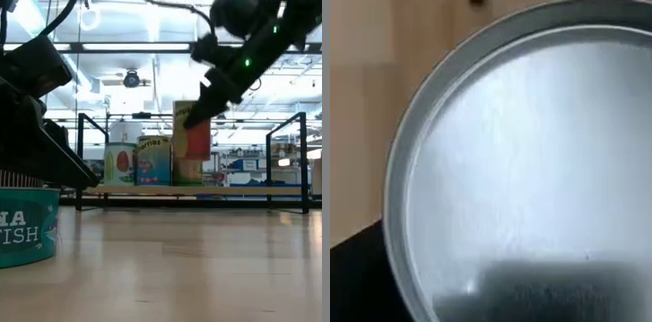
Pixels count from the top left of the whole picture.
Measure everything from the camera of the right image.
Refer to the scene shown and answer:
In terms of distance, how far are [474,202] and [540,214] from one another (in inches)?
0.42

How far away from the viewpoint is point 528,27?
0.085 meters

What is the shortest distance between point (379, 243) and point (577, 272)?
33 millimetres

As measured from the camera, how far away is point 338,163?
26.2cm

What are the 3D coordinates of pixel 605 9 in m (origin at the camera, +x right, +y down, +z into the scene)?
(0.022, -0.028, 0.085)

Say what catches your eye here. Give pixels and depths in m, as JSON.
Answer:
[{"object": "can", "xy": [615, 185], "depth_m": 0.078}]

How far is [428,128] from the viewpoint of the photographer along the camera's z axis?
3.18 inches

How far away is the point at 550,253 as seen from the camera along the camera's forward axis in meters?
0.075

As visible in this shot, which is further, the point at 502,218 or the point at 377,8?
the point at 377,8

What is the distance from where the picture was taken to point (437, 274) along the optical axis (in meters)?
0.073

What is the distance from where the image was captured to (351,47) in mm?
290

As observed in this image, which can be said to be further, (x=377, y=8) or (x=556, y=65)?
(x=377, y=8)

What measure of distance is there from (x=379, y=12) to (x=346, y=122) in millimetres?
79

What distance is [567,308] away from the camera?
73 millimetres

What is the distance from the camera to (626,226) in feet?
0.251

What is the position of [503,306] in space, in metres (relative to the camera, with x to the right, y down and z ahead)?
(0.002, 0.022, 0.072)

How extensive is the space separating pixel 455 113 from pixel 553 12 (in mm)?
26
